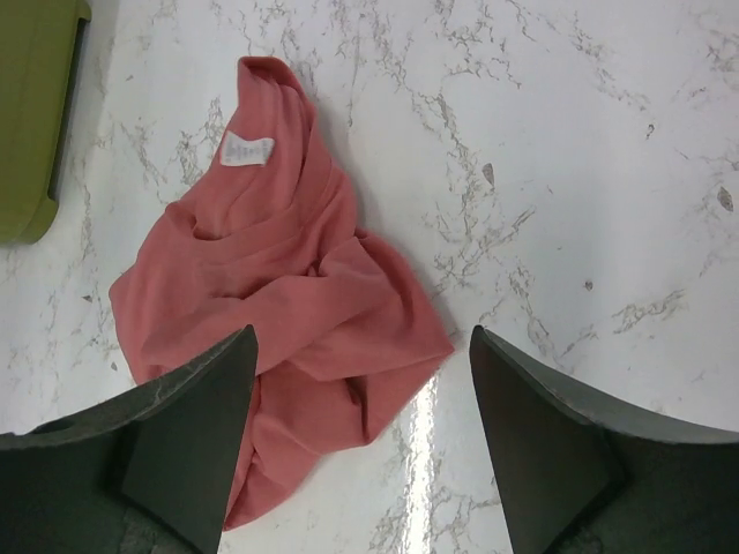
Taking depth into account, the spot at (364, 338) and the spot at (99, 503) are 216 mm apart.
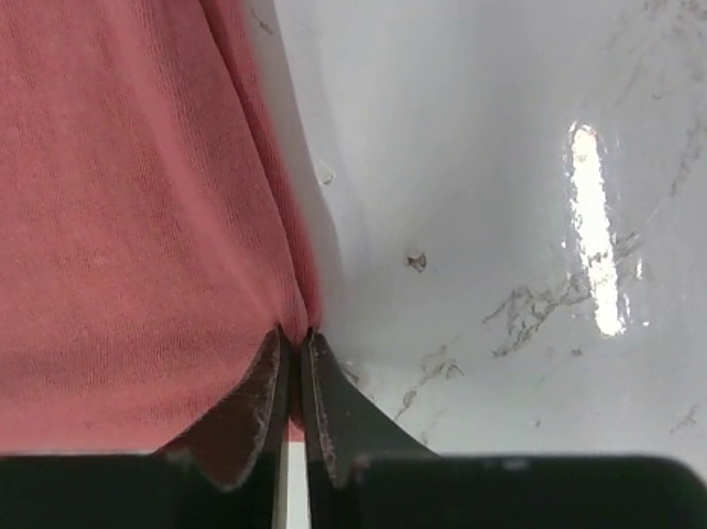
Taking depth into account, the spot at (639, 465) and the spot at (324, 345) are 100 mm apart.
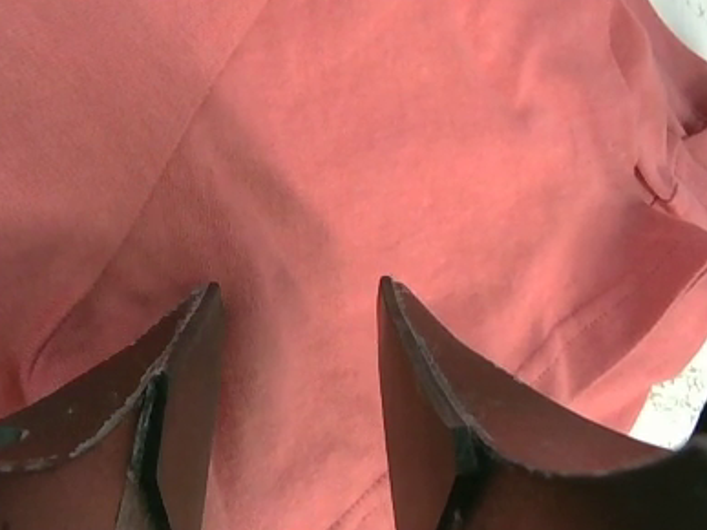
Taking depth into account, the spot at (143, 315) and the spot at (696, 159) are 228 mm apart.
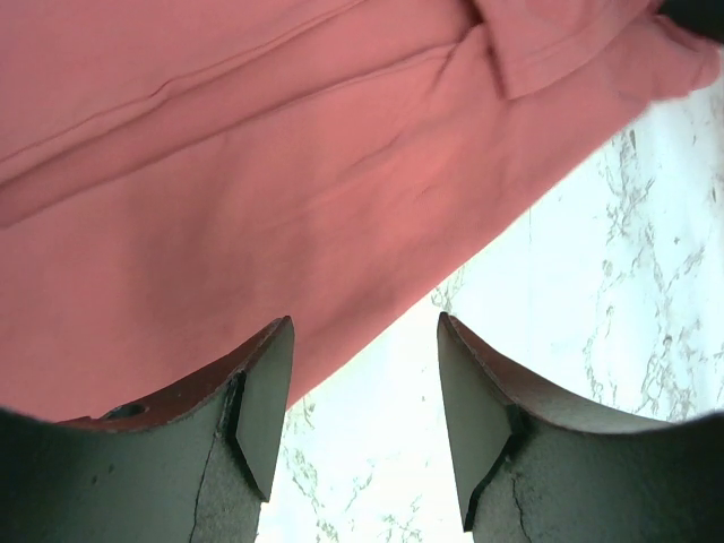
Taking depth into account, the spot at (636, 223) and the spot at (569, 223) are 79 mm apart.
